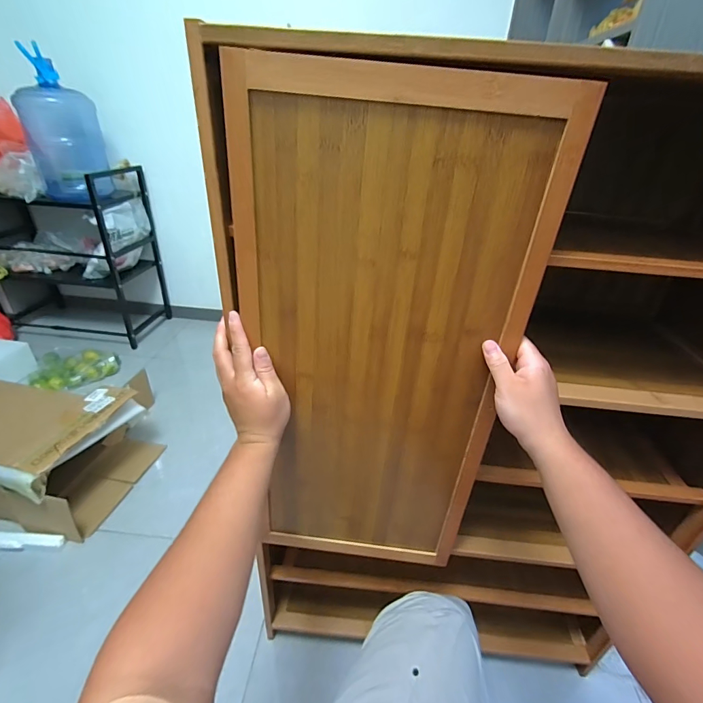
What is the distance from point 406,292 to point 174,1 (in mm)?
1837

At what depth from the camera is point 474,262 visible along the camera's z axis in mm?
366

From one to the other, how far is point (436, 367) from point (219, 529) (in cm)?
27.2

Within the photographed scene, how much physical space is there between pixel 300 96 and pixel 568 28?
107.2 centimetres

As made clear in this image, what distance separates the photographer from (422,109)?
11.91 inches

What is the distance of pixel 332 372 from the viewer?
17.68 inches

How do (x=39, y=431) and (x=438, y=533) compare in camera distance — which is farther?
(x=39, y=431)

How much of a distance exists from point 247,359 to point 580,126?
0.38 metres

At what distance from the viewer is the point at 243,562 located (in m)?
0.37

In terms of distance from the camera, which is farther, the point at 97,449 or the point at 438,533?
the point at 97,449

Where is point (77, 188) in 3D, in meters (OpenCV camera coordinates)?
(-1.028, -0.620, 1.431)

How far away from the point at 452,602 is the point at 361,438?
0.32 meters

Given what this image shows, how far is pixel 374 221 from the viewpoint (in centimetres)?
35.5

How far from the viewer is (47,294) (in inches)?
76.82

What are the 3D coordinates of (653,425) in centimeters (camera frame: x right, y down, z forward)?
(50.2, 12.1, 61.8)

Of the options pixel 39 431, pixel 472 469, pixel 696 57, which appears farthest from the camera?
pixel 39 431

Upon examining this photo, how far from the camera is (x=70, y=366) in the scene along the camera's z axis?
59.27 inches

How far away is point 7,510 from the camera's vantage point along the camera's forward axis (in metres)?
0.97

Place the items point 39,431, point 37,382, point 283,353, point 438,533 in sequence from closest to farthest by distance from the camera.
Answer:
point 283,353 < point 438,533 < point 39,431 < point 37,382

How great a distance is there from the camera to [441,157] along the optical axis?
1.052 ft

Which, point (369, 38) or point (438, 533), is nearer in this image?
point (369, 38)

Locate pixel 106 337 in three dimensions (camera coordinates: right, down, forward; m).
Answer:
(-1.148, -0.073, 1.815)

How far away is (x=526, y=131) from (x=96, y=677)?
524mm
